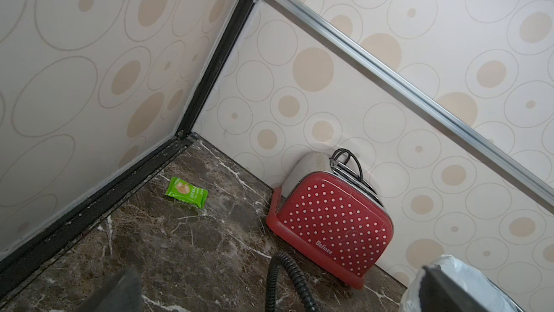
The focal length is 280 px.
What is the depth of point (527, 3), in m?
0.589
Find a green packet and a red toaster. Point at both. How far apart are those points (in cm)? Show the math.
Green packet: pixel (183, 190), depth ≈ 59.3 cm
Red toaster: pixel (328, 216), depth ≈ 63.0 cm
Gap across the image ≈ 32.0 cm
Depth gap = 63.0 − 59.3 = 3.7 cm
Total distance = √(gap across the image² + depth gap²) = √(32.0² + 3.7²) = 32.2 cm
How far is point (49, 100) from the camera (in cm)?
31.2
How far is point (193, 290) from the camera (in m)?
0.460
